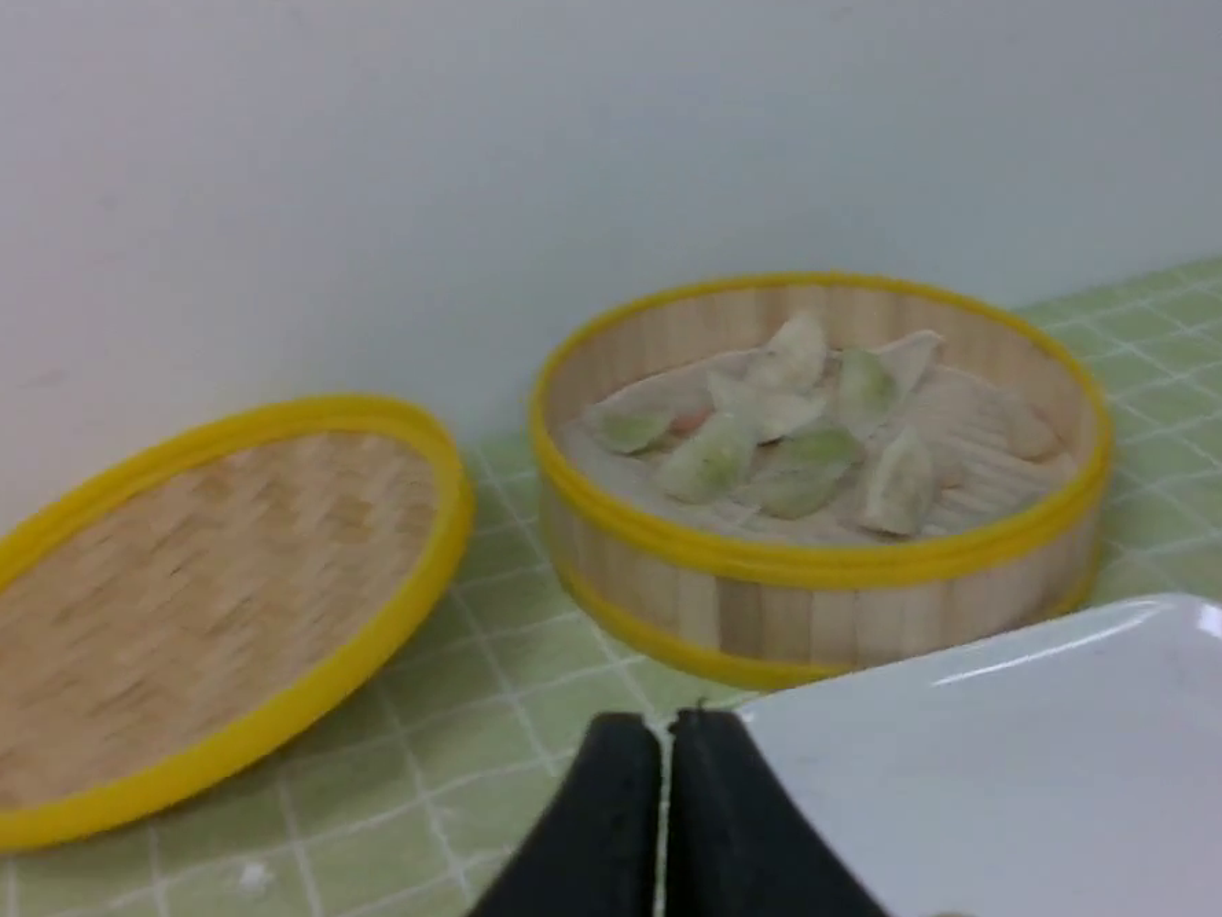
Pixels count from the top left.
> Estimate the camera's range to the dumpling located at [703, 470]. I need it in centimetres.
56.3
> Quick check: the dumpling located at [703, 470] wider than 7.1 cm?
Nope.
